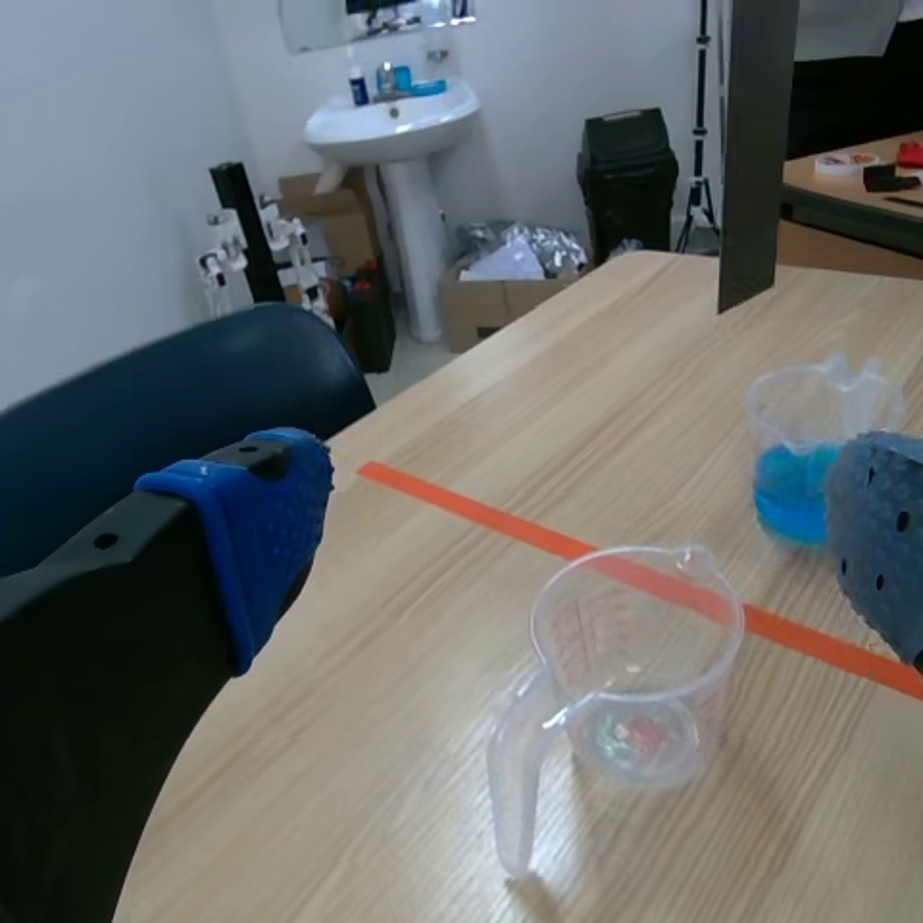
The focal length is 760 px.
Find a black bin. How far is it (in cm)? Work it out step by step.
Pixel: (625, 162)
Opposite edges: (583, 193), (677, 175)
Size in the image = sqrt((677 - 583)**2 + (193 - 175)**2) = 96 px
Actual size ~ 32.1 cm
Distance = focal length * actual size / size in the image = 760 * 32.1 / 96 = 254.1 cm
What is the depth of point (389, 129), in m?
2.30
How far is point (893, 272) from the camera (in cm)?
105.4
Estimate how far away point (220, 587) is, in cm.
9.8
